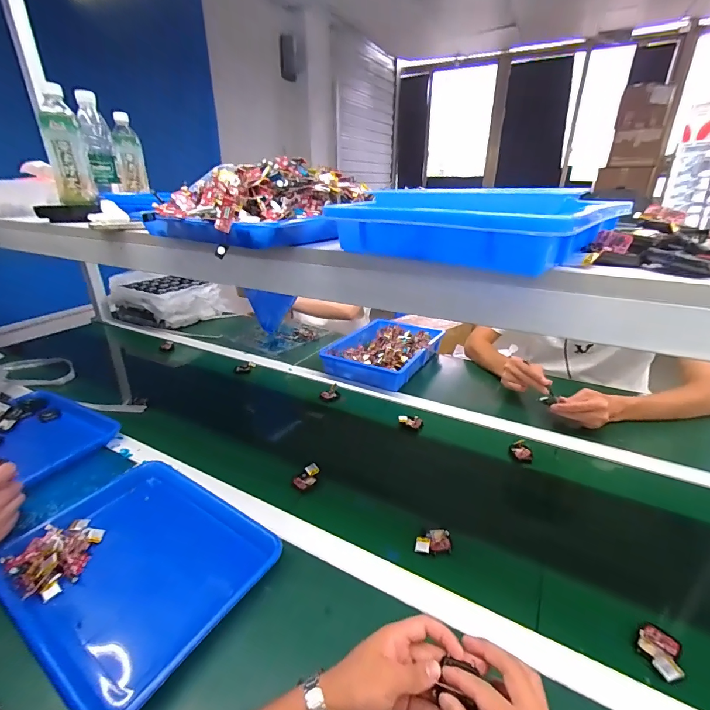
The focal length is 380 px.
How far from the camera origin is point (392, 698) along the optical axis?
1.099 ft

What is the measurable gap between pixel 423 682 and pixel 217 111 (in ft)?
8.313

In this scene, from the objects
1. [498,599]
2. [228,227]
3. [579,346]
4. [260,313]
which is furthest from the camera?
[260,313]

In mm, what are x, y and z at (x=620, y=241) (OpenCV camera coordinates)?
(213, -91, 303)

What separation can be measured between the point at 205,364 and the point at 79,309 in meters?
0.806

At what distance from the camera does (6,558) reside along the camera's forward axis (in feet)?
1.651

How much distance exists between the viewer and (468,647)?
0.365m

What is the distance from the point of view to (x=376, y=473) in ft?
2.672

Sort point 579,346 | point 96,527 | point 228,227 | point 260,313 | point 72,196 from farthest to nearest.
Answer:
point 260,313
point 579,346
point 72,196
point 96,527
point 228,227

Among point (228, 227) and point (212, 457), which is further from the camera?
point (212, 457)

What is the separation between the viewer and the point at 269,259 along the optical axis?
40.1 cm

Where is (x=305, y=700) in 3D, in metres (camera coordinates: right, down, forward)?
(-0.044, 0.308, 0.337)

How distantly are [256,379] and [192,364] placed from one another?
1.648 ft

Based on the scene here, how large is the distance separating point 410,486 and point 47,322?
176.7 centimetres

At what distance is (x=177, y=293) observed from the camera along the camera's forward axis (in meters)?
1.280

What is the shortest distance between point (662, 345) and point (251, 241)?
365mm

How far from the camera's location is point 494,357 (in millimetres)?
1028

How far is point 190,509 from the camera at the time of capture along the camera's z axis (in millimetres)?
598

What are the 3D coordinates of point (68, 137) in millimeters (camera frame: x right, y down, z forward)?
(-494, -376, 654)

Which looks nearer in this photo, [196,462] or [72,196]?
[72,196]

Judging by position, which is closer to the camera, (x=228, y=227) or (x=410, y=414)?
(x=228, y=227)

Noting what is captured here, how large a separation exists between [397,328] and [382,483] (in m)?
0.515

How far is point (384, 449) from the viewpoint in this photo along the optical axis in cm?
81.9
